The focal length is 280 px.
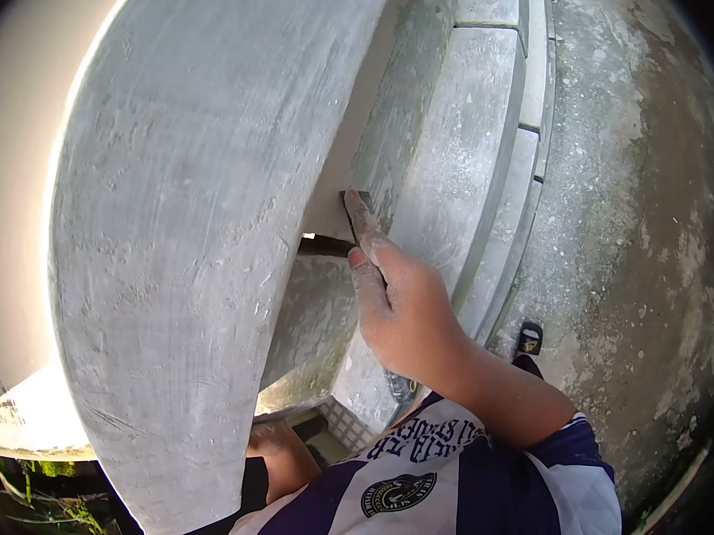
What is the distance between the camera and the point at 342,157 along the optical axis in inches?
8.33

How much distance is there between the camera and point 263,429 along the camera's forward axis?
0.786 feet

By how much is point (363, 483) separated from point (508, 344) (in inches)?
45.44

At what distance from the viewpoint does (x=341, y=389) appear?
0.326m

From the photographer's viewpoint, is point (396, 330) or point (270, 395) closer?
point (396, 330)

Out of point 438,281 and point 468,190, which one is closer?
point 438,281

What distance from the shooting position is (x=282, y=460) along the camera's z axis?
25.7 centimetres

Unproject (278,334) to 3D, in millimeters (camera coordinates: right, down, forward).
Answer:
(-66, 57, 222)

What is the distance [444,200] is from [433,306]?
0.128 m

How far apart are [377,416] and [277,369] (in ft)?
0.460

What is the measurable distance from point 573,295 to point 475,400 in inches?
44.10

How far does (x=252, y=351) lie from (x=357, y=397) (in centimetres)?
25.9

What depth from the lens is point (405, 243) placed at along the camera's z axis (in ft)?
0.941

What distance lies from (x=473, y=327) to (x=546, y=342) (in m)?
0.836

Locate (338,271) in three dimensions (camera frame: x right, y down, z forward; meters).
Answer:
(-0.017, 0.004, 0.250)

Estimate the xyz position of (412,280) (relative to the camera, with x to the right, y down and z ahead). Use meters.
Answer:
(0.038, 0.009, 0.187)

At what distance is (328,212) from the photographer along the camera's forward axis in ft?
0.727

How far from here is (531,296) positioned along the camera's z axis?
1.045m

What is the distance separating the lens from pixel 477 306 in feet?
1.607

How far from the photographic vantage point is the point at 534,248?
1040mm
